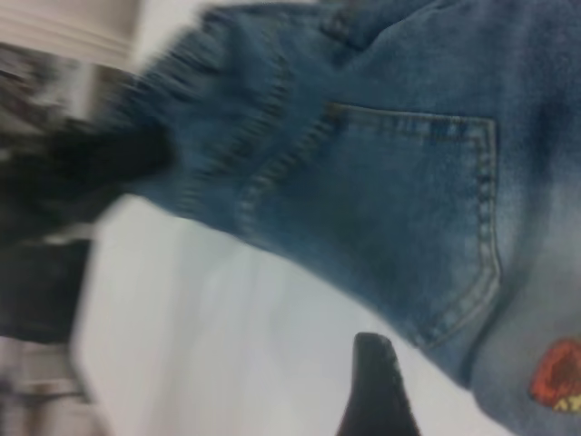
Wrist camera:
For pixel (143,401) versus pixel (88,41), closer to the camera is pixel (143,401).
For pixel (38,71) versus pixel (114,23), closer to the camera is pixel (114,23).
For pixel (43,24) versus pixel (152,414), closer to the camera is pixel (152,414).
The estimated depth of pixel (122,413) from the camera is 66.1 centimetres.
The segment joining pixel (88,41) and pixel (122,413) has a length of 52.8 centimetres.
